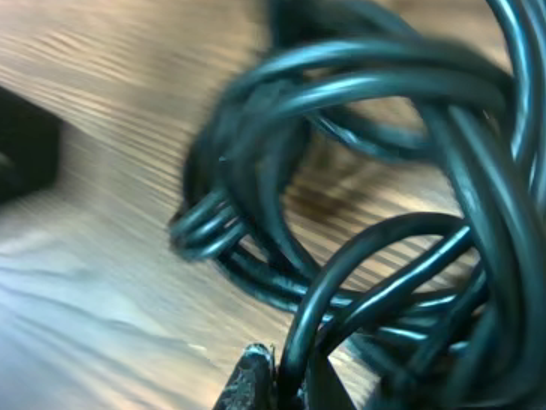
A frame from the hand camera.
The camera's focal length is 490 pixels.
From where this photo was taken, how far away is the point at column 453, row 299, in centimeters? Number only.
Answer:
11.2
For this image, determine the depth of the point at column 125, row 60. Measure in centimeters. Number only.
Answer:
24.2
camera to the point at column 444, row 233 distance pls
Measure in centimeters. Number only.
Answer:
11.6
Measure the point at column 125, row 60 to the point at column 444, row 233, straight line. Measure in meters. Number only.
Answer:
0.187
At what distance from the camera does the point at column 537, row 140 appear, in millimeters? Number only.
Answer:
98
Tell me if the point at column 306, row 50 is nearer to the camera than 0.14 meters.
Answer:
yes
